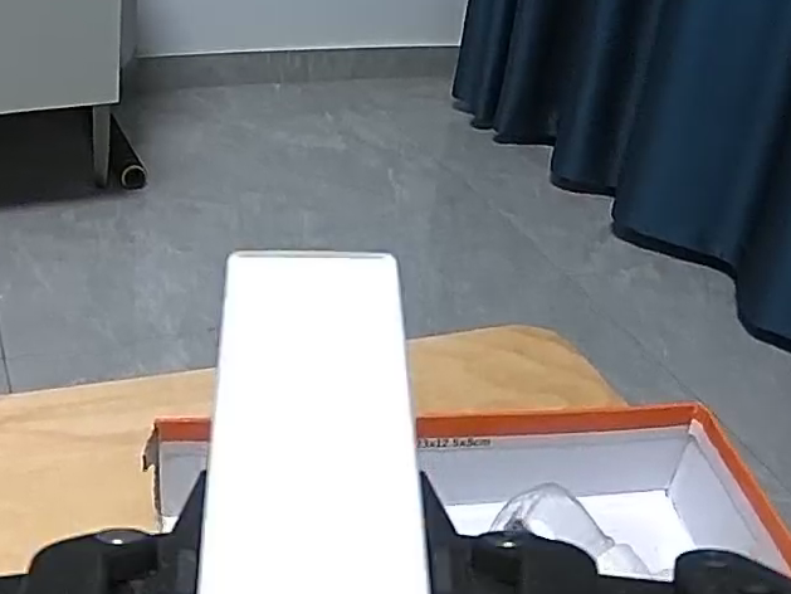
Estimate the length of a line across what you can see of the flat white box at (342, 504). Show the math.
Physical size ≈ 2.4 cm
Edges: (205, 504), (421, 504)
Size in the image = 421 - 205 = 216 px
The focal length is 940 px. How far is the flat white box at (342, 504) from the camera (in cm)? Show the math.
Depth = focal length · physical size / size in the image = 940 · 2.4 / 216 = 10.4 cm
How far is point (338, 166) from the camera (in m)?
1.560
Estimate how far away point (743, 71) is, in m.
1.233
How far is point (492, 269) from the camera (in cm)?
133.1
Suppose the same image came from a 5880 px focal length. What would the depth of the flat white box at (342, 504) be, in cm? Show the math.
Depth = focal length · physical size / size in the image = 5880 · 2.4 / 216 = 65.3 cm
